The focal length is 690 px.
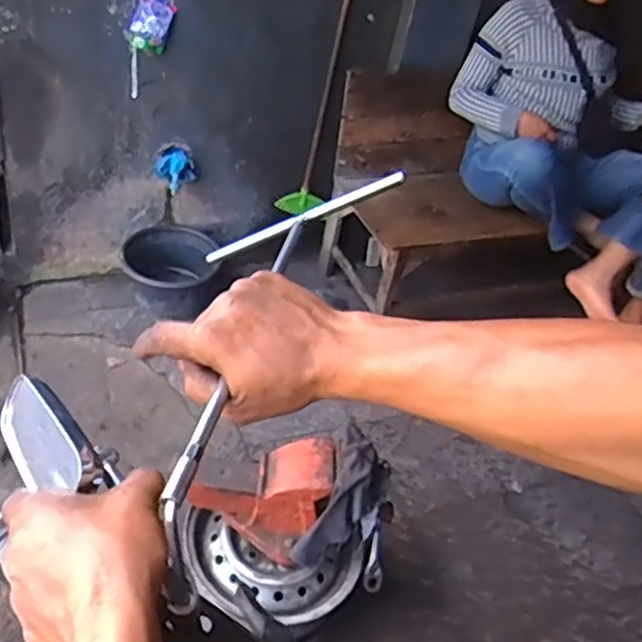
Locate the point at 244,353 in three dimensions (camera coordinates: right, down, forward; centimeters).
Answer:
(-4.7, 1.9, 41.7)

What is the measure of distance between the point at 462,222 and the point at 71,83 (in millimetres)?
1075

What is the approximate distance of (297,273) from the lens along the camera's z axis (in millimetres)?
2190

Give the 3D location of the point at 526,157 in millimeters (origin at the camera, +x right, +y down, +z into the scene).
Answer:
(495, -400, 1689)

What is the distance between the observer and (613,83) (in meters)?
1.805

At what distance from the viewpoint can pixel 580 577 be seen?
1555mm

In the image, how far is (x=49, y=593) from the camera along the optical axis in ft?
1.134

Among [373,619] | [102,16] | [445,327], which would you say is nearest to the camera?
[445,327]

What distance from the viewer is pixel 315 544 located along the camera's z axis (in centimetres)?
128.7

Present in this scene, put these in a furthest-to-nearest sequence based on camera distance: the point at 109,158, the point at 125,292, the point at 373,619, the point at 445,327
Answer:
the point at 125,292 → the point at 109,158 → the point at 373,619 → the point at 445,327

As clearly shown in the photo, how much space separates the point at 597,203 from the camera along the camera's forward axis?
5.998ft

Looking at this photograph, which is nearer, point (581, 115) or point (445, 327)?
point (445, 327)

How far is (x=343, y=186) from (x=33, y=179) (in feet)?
2.809

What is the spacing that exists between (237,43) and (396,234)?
0.646 meters

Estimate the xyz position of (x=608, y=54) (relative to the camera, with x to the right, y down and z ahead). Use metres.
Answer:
(0.724, -0.675, 1.759)

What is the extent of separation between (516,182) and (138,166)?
3.255 feet

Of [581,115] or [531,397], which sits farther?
[581,115]

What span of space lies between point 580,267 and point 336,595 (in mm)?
1077

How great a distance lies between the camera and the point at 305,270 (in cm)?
217.1

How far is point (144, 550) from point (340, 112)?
1674 mm

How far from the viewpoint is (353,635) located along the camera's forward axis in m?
1.369

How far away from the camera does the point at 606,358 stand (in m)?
0.363

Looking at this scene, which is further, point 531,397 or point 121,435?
point 121,435
